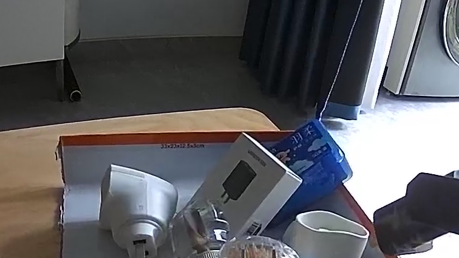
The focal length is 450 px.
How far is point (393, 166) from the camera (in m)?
1.324
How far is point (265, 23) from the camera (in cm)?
158.6
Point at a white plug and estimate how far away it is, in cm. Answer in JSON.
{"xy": [138, 204], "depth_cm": 30.4}
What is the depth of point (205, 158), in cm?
40.6
